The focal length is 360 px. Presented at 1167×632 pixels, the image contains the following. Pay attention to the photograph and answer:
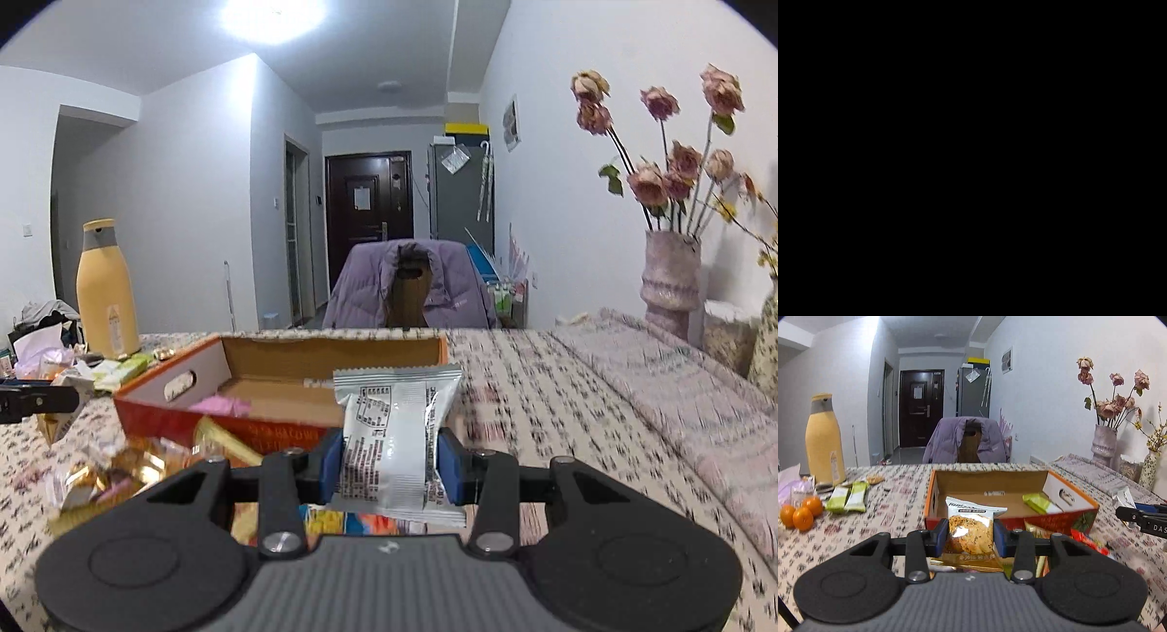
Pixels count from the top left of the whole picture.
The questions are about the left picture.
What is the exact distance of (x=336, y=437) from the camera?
123 mm

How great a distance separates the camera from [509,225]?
240.6 centimetres

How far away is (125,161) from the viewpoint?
2.457 m

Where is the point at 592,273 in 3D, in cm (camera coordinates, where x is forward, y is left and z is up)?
(115.5, -73.4, 28.5)

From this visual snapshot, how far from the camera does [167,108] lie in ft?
7.540

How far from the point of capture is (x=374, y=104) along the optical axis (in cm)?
379.8

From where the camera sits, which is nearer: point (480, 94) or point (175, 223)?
point (175, 223)

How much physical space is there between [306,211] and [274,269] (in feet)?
3.780

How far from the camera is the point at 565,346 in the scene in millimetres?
626

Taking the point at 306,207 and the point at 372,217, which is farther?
the point at 372,217

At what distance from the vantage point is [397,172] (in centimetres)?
442.1

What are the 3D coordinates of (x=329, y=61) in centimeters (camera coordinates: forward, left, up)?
(259.0, 57.4, 276.0)

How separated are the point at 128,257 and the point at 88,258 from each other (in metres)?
2.972

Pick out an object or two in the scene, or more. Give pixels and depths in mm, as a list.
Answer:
- silver packet [395,438]: 132 mm

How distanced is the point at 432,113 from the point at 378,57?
151.5 centimetres

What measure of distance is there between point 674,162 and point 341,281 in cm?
114.6

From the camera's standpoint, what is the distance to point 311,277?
167.35 inches
